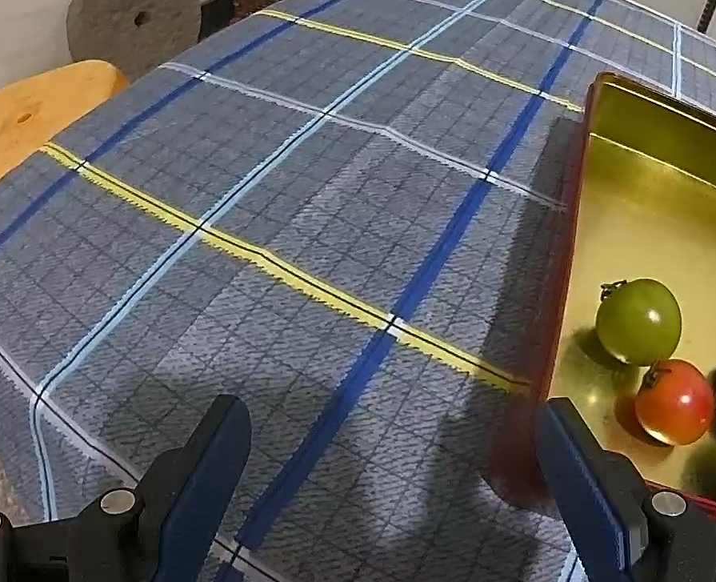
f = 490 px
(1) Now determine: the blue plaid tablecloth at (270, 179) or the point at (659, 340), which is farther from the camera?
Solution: the blue plaid tablecloth at (270, 179)
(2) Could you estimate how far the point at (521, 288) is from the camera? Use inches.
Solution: approx. 8.3in
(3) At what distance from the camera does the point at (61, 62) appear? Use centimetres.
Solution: approx. 115.9cm
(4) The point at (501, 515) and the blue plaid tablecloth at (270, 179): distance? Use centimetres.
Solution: approx. 19.0cm
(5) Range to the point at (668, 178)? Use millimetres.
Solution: approx. 258mm
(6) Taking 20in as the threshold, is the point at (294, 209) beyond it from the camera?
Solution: no
